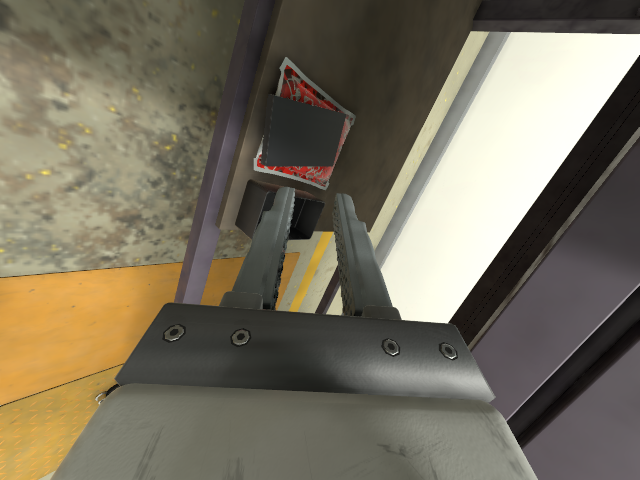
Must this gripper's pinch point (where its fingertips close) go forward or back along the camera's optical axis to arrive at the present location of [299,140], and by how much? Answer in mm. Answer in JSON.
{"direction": "forward", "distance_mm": 154}

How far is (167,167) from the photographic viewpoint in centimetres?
49.8

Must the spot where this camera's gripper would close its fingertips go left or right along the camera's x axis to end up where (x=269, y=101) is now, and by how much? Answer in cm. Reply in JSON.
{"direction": "left", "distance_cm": 5.4}

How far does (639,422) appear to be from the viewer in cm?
9.6

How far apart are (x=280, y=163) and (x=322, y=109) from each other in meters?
0.095

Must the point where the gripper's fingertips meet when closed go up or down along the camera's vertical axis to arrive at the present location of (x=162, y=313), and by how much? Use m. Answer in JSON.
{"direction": "down", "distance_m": 0.046}

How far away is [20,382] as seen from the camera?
498 mm

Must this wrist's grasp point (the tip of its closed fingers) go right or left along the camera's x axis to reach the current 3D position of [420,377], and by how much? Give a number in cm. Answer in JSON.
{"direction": "right", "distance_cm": 2.7}

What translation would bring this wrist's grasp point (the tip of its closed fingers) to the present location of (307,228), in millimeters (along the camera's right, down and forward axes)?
(-19, 6, 263)

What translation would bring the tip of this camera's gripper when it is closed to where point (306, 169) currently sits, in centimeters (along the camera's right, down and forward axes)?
(-1.7, -8.5, 20.7)

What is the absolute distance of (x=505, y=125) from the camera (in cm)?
123.2

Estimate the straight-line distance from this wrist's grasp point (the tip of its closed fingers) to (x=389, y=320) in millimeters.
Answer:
115

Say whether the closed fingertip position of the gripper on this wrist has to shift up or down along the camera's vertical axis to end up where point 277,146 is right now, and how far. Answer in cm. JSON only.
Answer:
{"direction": "up", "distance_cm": 9.3}

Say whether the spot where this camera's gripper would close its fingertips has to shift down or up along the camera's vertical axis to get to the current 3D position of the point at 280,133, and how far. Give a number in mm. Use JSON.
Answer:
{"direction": "up", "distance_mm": 106}

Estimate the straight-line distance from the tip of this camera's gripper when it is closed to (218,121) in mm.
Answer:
222

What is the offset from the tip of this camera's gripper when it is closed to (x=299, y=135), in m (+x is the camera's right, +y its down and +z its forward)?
(-0.024, -0.114, 0.149)

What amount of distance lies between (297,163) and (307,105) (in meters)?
0.075

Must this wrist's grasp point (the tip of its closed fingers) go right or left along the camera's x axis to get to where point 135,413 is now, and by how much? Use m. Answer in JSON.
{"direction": "left", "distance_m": 0.028}

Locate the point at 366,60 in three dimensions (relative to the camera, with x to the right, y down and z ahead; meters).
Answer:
(0.075, -0.289, 0.375)

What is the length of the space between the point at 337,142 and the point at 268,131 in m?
0.131
